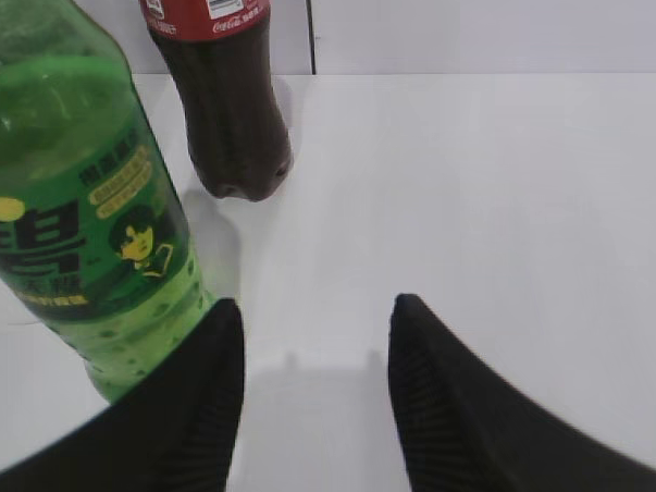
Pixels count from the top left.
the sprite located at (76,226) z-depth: 0.14 metres
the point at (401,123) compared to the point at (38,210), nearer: The point at (38,210)
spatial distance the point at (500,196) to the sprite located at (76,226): 0.24 metres
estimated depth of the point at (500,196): 0.31 metres
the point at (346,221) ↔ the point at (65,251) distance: 0.18 metres
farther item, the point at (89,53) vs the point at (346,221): The point at (346,221)
